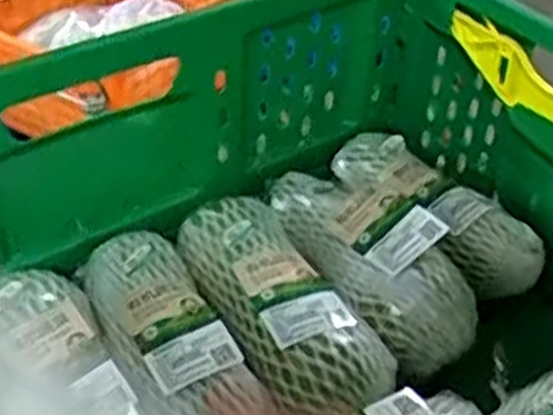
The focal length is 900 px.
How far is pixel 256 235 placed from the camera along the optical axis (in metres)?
0.65

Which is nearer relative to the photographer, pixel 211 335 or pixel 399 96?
pixel 211 335

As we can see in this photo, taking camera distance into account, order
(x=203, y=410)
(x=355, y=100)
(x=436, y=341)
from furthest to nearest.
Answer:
(x=355, y=100) → (x=436, y=341) → (x=203, y=410)

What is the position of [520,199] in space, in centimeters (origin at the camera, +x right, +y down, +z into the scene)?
(19.7, -0.6, 72.7)

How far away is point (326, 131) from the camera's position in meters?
0.76

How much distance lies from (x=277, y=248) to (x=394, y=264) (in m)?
0.08

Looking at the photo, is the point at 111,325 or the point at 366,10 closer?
the point at 111,325

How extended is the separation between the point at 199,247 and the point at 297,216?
86 mm

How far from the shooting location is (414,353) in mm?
611

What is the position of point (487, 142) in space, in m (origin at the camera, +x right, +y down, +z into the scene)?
(0.170, -0.052, 0.724)

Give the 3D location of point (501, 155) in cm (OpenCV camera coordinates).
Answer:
(18.0, -4.1, 71.9)

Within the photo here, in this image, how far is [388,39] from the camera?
751 mm

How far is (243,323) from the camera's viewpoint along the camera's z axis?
605 millimetres

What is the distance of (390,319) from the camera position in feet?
1.99

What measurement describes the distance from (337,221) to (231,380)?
0.16m

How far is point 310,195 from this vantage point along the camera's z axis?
2.285 feet

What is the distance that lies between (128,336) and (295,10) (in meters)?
0.27

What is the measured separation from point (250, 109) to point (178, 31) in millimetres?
110

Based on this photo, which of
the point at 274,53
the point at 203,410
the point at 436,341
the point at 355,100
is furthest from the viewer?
the point at 355,100

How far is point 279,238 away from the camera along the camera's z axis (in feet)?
2.13

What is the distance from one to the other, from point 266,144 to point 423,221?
166 mm

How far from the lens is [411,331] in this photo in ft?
1.99

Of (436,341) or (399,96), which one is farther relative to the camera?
(399,96)
